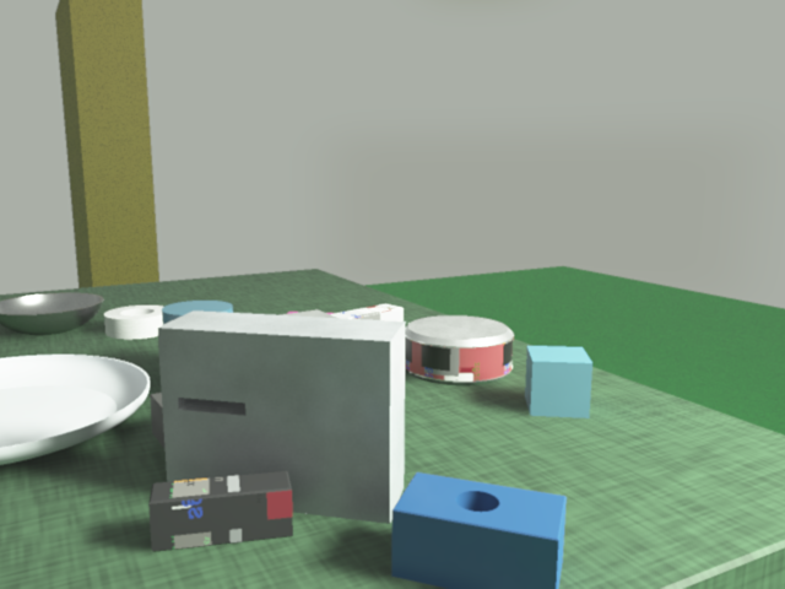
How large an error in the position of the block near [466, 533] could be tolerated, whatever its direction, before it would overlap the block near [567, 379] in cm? 16
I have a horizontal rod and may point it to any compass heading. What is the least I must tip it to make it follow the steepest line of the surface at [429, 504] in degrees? 0
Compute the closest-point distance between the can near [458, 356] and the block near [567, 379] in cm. 3
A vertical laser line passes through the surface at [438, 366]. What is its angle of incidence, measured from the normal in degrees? 90
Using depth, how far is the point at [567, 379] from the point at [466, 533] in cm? 20
